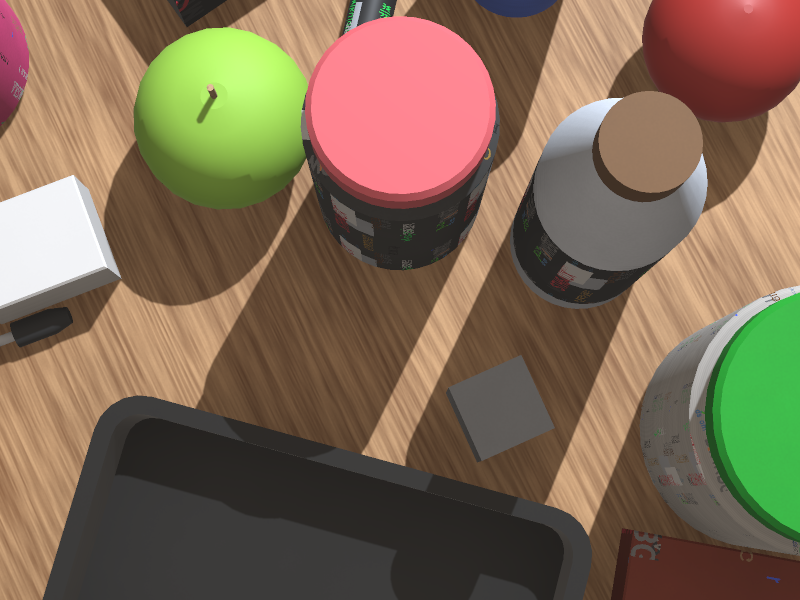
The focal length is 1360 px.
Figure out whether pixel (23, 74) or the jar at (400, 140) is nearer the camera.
the jar at (400, 140)

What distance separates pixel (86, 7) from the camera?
56.3 centimetres

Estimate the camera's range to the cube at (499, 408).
51.0 centimetres

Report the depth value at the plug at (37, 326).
53.4 centimetres

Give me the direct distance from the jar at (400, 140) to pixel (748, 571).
21.3 centimetres

